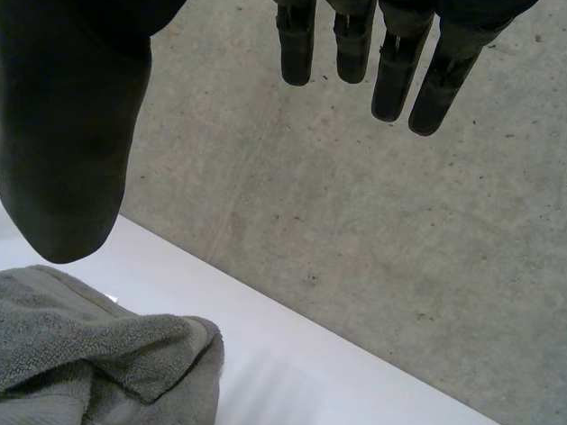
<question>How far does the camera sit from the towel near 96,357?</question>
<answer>302 millimetres.</answer>
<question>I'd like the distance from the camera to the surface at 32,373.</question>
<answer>267 millimetres.</answer>
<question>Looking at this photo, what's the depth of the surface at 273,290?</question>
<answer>704 millimetres.</answer>
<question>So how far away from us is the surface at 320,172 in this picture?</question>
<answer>659 millimetres.</answer>
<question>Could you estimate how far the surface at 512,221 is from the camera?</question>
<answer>579 millimetres.</answer>
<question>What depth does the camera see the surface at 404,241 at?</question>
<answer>630 millimetres.</answer>
